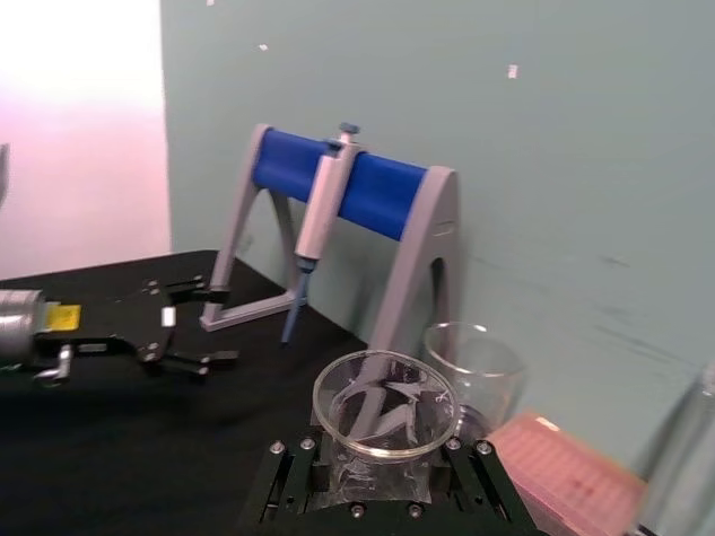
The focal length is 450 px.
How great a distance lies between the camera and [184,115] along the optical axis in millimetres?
925

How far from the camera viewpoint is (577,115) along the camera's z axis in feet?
1.221

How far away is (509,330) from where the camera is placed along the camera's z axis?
1.496ft

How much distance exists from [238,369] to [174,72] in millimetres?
703

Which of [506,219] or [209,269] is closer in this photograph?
[506,219]

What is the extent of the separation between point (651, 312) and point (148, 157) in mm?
1005

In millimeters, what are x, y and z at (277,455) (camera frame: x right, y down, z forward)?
(-24, 57, 135)

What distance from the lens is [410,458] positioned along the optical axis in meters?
0.134

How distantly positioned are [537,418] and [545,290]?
0.407 feet

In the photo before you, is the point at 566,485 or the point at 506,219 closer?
the point at 566,485

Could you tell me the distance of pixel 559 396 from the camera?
428 mm

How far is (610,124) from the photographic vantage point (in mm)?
356

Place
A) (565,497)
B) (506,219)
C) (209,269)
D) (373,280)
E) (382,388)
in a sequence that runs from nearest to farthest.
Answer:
1. (382,388)
2. (565,497)
3. (506,219)
4. (373,280)
5. (209,269)

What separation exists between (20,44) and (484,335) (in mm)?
940

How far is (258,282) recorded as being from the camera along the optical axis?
30.14 inches

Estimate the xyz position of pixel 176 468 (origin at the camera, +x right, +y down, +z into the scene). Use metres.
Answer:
(-0.158, 0.176, 0.385)

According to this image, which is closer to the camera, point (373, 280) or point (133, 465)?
point (133, 465)

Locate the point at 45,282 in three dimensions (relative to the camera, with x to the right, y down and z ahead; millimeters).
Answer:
(-473, 22, 667)

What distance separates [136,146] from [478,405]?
0.925 meters

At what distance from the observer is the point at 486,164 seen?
44.3cm

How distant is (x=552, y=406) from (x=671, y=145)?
255mm

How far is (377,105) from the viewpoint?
0.533 meters

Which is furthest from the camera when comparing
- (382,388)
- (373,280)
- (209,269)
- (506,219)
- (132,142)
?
(132,142)
